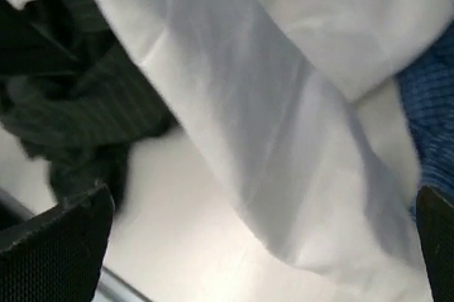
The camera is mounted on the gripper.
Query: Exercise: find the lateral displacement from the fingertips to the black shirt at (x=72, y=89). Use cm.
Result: 18.7 cm to the left.
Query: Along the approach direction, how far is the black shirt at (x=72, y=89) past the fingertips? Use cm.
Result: 24.8 cm.
